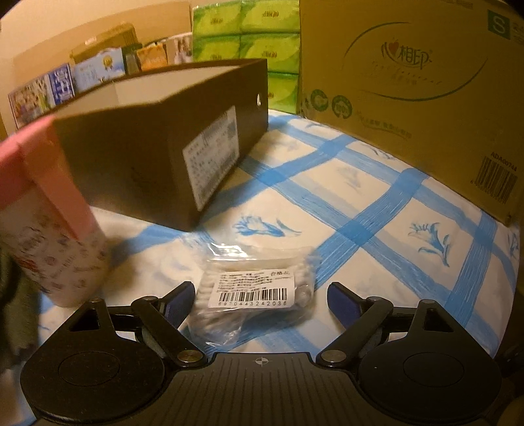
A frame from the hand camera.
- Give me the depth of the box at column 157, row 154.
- 16.0 cm
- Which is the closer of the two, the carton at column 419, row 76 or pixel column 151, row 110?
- pixel column 151, row 110
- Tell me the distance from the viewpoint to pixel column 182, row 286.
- 13.6 cm
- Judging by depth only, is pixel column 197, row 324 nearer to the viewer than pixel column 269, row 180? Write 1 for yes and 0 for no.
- 1
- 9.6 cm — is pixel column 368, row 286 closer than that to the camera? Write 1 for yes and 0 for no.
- 0
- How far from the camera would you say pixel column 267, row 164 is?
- 29.5 cm
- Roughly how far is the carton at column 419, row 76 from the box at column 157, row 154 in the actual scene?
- 30.7 cm
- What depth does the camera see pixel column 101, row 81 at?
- 63.3 cm
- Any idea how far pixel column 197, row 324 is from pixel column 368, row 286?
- 12.4 cm
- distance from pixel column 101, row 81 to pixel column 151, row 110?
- 84.2 cm
